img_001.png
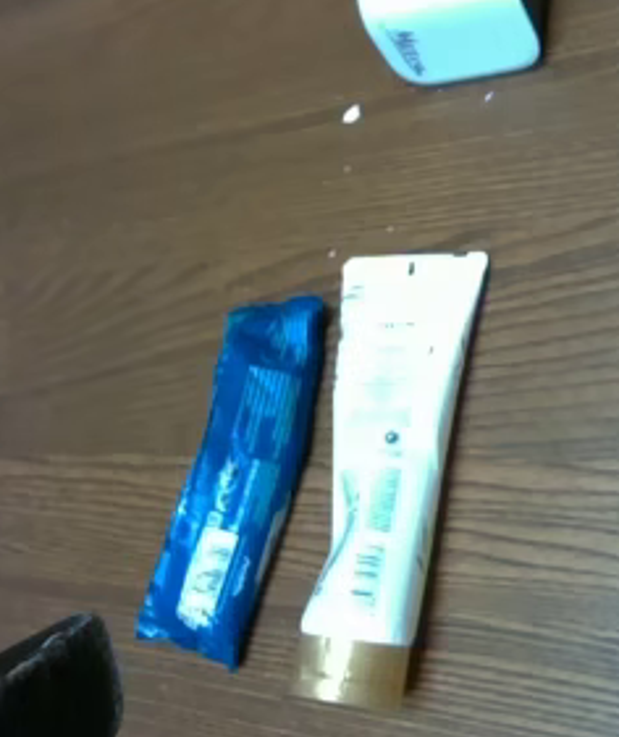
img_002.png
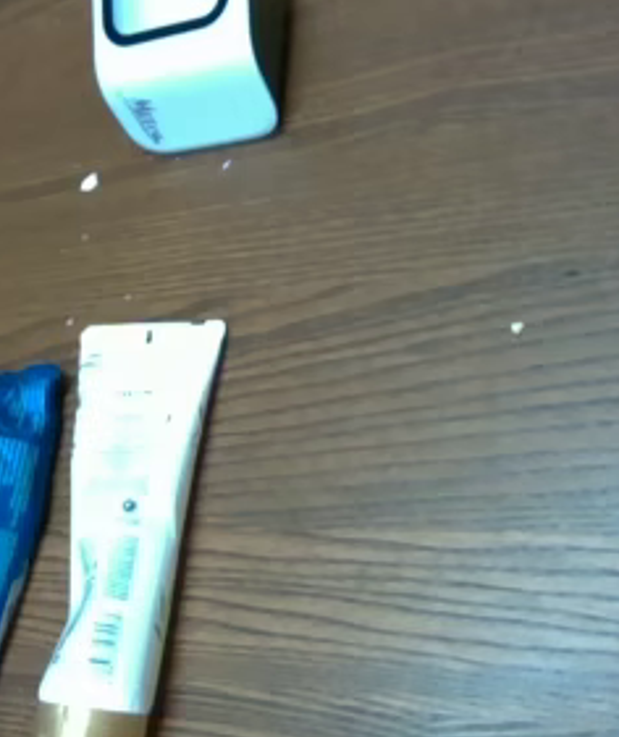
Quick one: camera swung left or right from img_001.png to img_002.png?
right
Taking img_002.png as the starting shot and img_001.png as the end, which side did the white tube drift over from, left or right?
left
